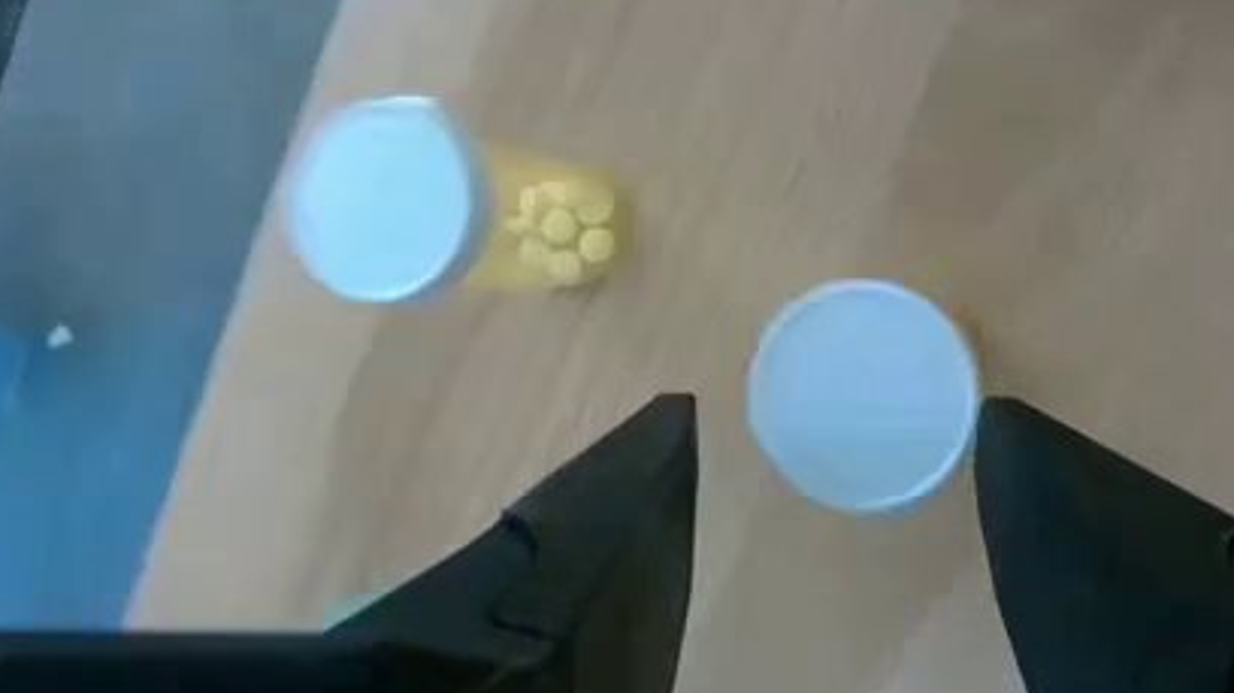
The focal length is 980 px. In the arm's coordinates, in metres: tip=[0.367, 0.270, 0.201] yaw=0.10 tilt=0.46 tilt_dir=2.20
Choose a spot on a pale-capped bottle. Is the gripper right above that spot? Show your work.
Pale-capped bottle: pixel (866, 394)
Where the gripper would land: (860, 441)
Gap right in the picture ≈ 0.001 m
Gap up in the picture ≈ 0.006 m
Picture right, in the arm's axes = (cos(yaw), sin(yaw)) = (cos(0.10), sin(0.10)) = (0.995, 0.100)
Picture up, in the arm's axes = (-sin(yaw), cos(yaw)) = (-0.100, 0.995)
Move = gap right × picture right + gap up × picture up = 0.001 × (0.995, 0.100) + 0.006 × (-0.100, 0.995) = (0.000, 0.006) m
Target = tip + move = (0.367, 0.270) + (0.000, 0.006) = (0.367, 0.276) m
Length of the move = √(0.000² + 0.006²) = 0.006 m
Lined up (within 0.02 m)? 0.006 < 0.02, so yes
